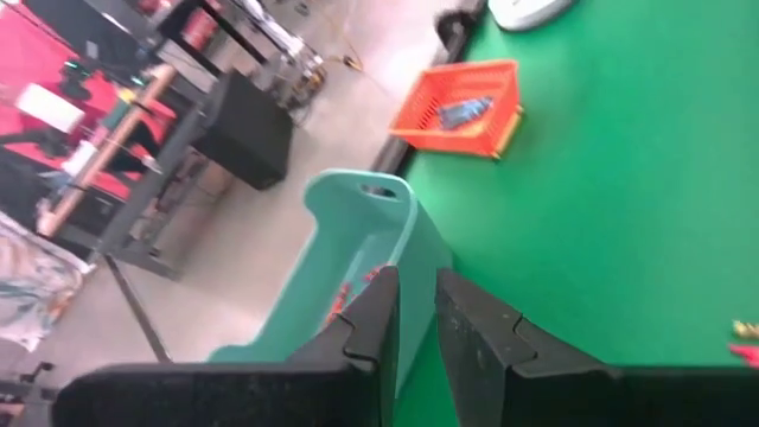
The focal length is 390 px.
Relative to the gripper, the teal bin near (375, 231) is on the left.
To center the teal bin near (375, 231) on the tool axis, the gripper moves 2.1 centimetres to the left and 13.4 centimetres down.
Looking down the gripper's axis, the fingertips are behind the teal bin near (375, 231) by 36.7 centimetres.
